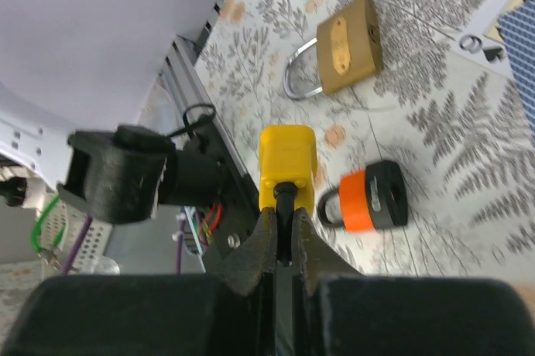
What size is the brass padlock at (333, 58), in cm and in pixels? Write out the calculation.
True span ≈ 10.0 cm
Endpoints: (285, 92), (377, 28)
Apparent span = √((377 − 285)² + (92 − 28)²) = 112 px
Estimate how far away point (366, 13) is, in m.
0.249
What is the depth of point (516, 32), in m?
0.188
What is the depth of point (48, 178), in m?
0.297
